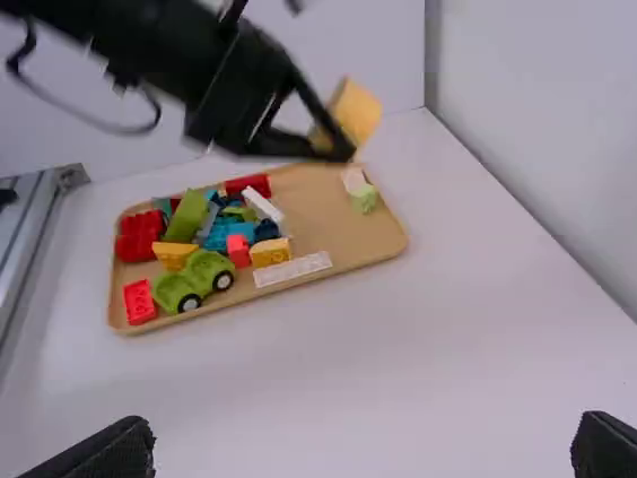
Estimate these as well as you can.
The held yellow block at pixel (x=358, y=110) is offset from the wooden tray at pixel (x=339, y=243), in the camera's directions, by 2.8 centimetres to the right, 6.6 centimetres up and 29.6 centimetres back.
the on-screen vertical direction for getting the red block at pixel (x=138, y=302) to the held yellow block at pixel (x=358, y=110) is up
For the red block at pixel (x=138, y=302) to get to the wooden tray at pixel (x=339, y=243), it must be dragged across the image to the right.
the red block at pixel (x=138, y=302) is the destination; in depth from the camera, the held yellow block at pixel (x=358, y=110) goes farther
